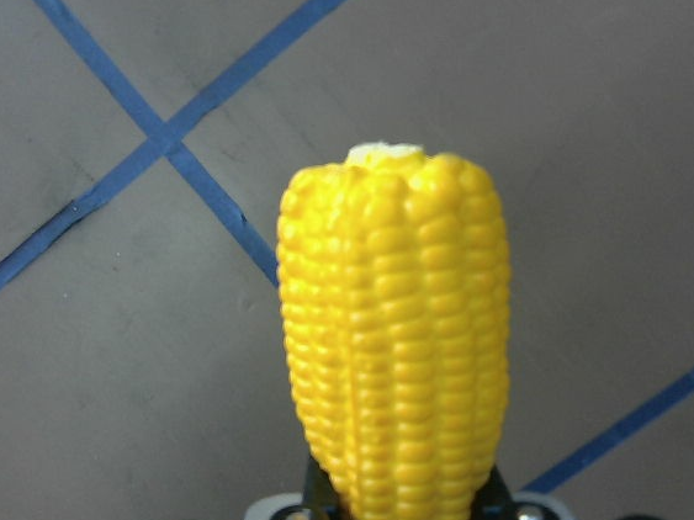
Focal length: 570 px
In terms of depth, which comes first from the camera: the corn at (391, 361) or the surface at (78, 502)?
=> corn at (391, 361)
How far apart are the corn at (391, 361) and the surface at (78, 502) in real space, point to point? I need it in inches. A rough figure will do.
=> 9
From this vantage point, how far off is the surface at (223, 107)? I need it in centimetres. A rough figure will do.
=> 25
